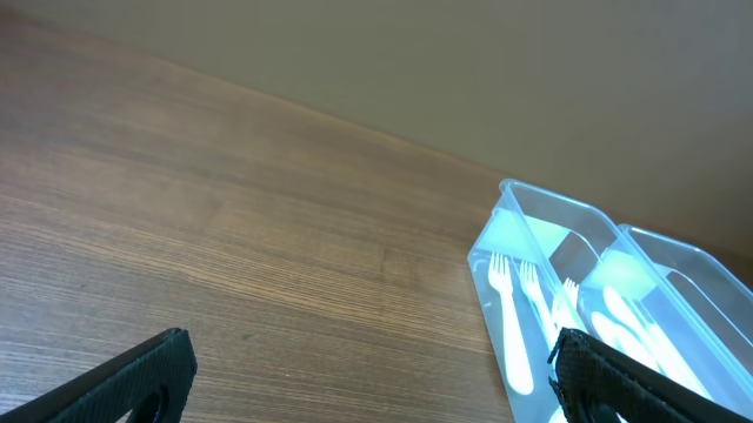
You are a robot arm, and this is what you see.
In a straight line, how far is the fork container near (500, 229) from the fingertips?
Something like 31.6 centimetres.

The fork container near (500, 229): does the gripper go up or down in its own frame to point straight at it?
Move the gripper down.

